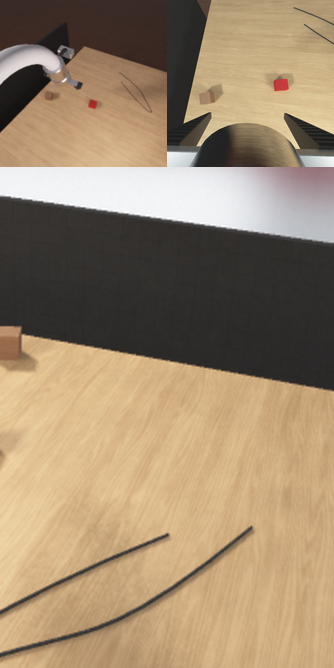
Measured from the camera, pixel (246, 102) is 39 cm away.
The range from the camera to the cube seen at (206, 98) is 36 cm.
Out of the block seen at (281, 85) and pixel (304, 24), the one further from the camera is pixel (304, 24).
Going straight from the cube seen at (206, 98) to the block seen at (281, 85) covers 26 cm.
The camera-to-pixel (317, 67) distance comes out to 40 cm.
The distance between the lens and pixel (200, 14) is 69 cm.
